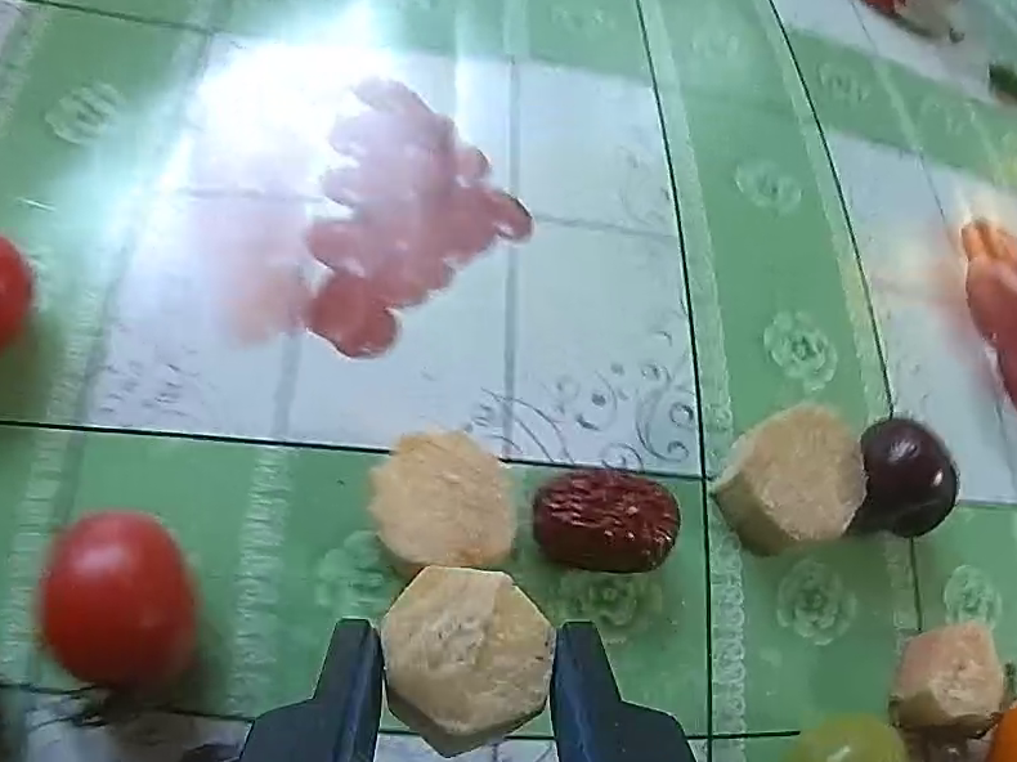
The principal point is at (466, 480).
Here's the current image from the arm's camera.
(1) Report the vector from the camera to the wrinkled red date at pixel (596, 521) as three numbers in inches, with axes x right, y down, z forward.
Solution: (1.0, 0.5, 6.0)
